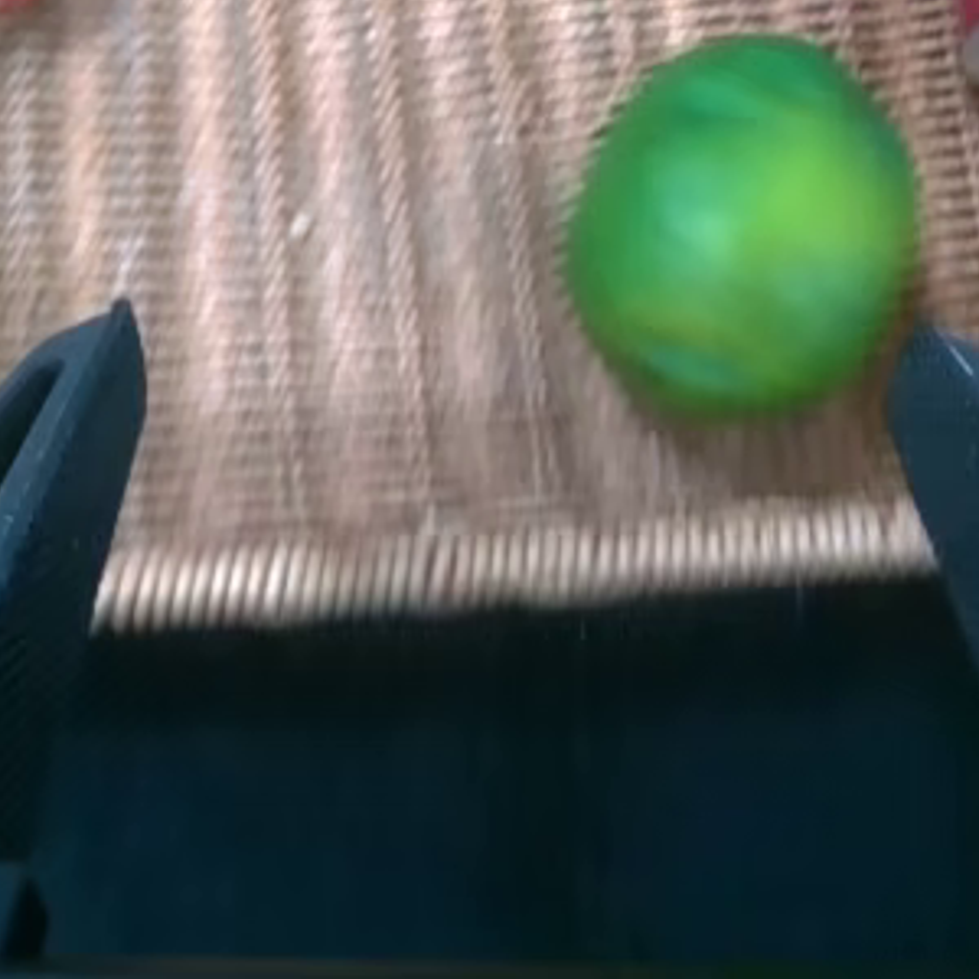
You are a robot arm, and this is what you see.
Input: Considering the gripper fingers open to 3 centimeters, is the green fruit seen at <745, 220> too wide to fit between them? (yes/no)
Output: Yes
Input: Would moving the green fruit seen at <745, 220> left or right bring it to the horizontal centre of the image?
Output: left
